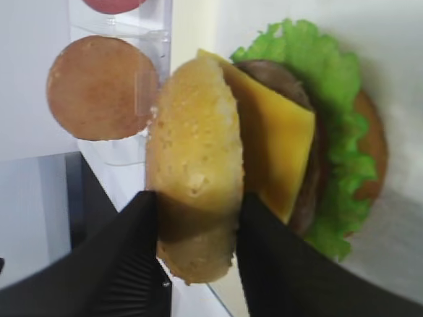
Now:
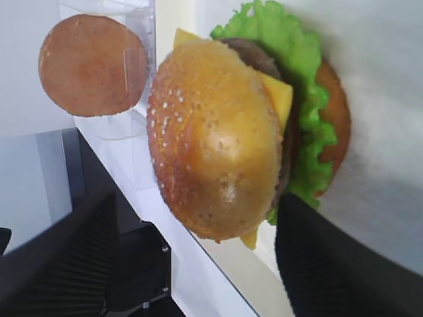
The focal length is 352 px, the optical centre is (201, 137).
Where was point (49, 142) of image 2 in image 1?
[51, 165]
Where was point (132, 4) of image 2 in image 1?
[146, 27]
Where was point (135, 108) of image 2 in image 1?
[143, 133]
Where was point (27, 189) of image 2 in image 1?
[25, 213]
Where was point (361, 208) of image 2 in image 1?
[399, 252]
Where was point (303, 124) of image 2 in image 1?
[334, 156]
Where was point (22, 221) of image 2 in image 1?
[18, 246]
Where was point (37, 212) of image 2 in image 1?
[33, 237]
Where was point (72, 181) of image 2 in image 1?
[72, 206]
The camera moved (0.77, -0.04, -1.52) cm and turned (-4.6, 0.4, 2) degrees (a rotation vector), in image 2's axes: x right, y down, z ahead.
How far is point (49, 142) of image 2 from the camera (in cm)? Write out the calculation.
In image 1: (51, 165)
Lens distortion: small
Without the rotation = (51, 165) rotated by (4.6, -0.4, -2) degrees = (49, 142)
Parallax in x = 49 − 49 = 0 px, too small to triangulate
Estimated depth ≈ 98.3 cm
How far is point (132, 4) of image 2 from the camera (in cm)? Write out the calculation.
In image 1: (146, 27)
Lens distortion: small
Without the rotation = (146, 27) rotated by (4.6, -0.4, -2) degrees = (137, -3)
Parallax in y = -3 − 4 = -7 px, too small to triangulate
Estimated depth ≈ 35.5 cm
